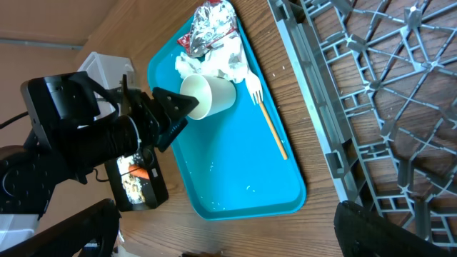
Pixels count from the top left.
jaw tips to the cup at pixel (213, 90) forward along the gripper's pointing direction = 288 mm.
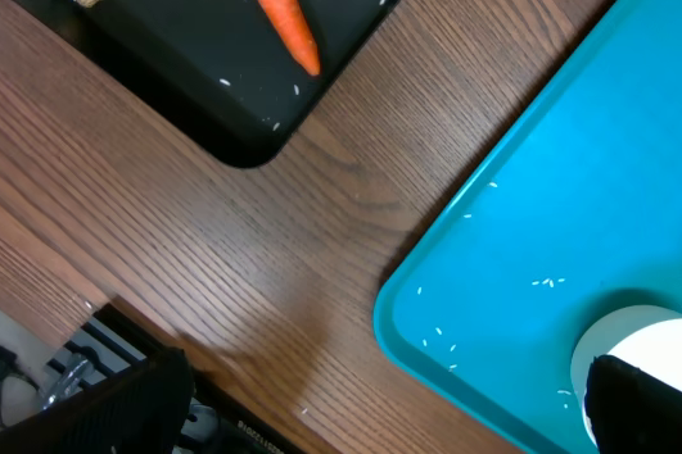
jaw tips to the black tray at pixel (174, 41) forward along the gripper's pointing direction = 212 mm.
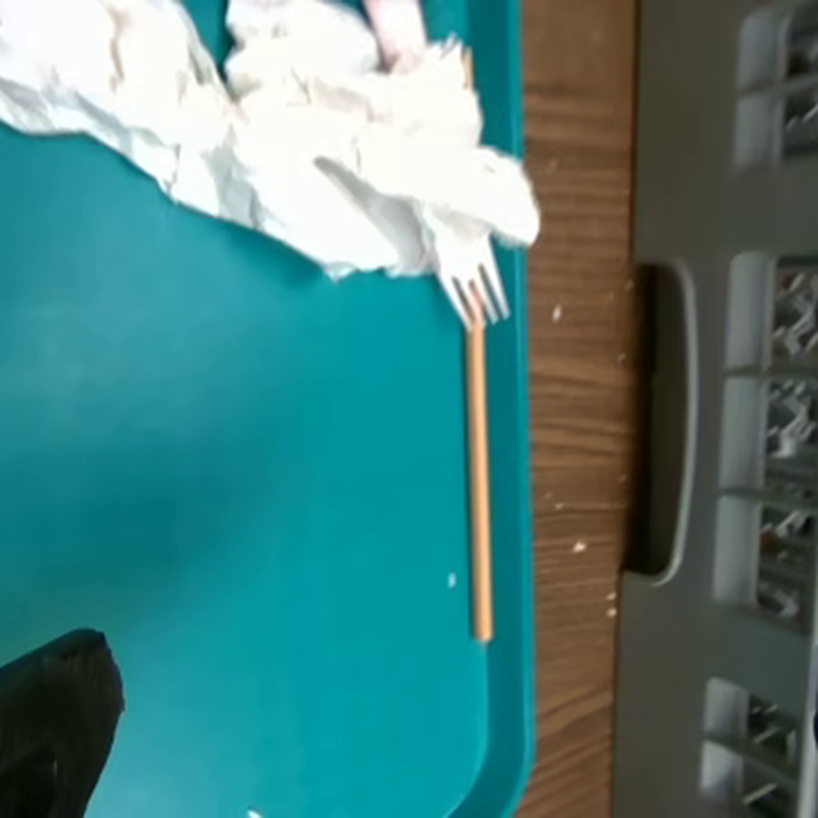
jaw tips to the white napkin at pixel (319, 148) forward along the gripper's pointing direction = 162 mm.
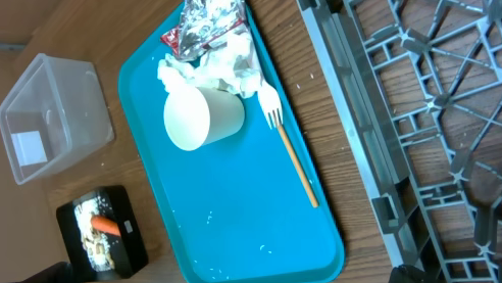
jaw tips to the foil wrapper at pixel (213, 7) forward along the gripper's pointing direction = 368 mm.
